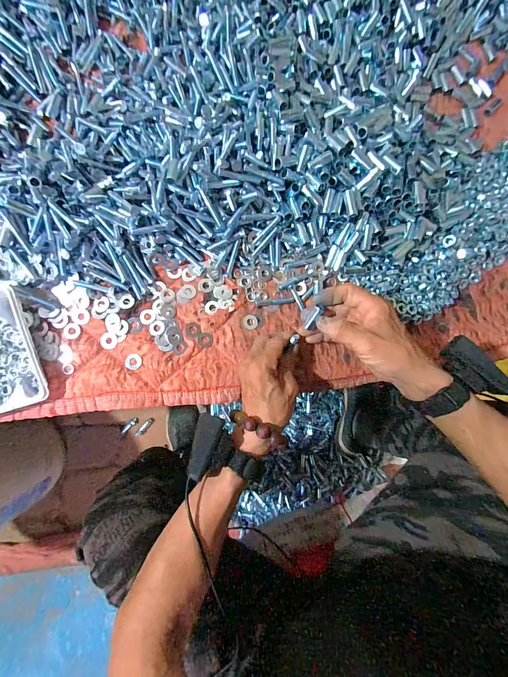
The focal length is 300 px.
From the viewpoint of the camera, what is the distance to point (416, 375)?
12.62 inches

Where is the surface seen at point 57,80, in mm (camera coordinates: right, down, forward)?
(-281, -371, 428)

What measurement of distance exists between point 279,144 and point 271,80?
3.46 inches

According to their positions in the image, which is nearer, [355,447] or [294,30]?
[294,30]

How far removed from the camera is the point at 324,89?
17.48 inches

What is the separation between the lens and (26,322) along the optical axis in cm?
39.0

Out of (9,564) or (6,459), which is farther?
(9,564)

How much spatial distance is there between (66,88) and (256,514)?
36.74 inches

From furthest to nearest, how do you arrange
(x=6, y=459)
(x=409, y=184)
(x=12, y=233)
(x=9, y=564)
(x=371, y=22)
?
(x=9, y=564) → (x=6, y=459) → (x=371, y=22) → (x=409, y=184) → (x=12, y=233)

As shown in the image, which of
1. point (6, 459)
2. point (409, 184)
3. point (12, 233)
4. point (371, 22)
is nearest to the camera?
point (12, 233)

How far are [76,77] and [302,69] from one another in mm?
331

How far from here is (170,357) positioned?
0.413m

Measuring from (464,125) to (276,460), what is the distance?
789 millimetres

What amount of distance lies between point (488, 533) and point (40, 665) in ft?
3.602

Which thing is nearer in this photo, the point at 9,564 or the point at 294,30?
the point at 294,30

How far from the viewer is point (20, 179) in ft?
1.235

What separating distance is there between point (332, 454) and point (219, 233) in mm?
677

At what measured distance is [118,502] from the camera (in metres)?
0.351

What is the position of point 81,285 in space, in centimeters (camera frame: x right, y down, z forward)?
(-23.7, -7.2, 40.9)

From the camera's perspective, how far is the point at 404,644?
15.48 inches

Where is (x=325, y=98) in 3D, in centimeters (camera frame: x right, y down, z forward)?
(10.6, -35.6, 44.2)

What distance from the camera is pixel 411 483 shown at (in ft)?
1.517

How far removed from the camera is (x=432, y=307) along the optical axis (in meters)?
0.448
